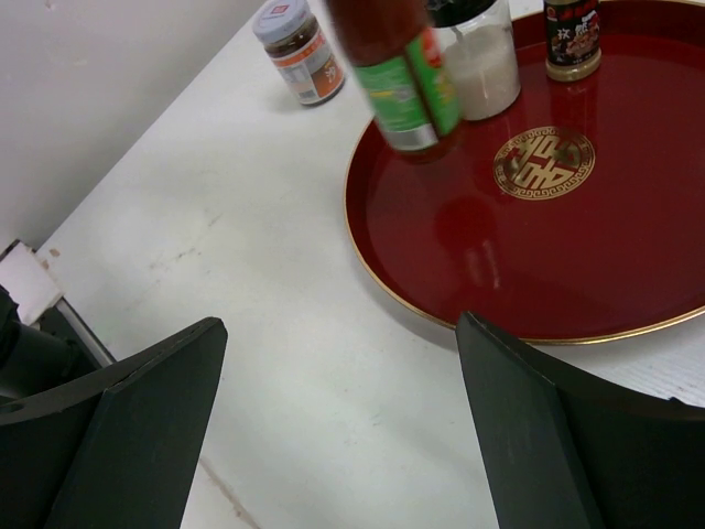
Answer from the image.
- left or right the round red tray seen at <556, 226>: Right.
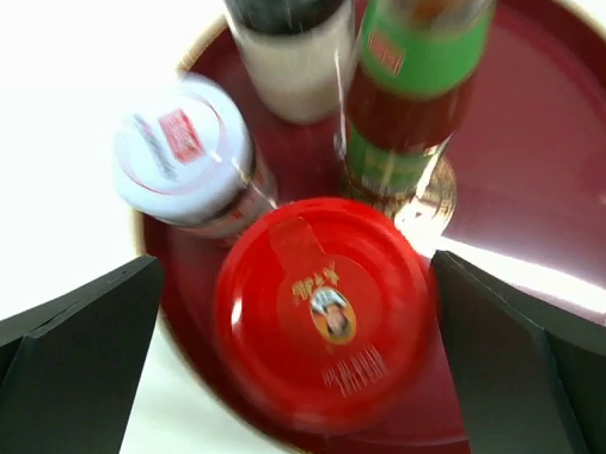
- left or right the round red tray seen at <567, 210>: Right.
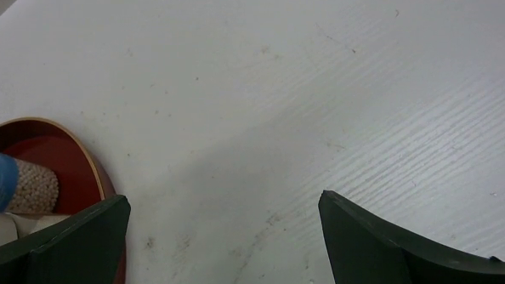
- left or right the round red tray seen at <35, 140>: Left.
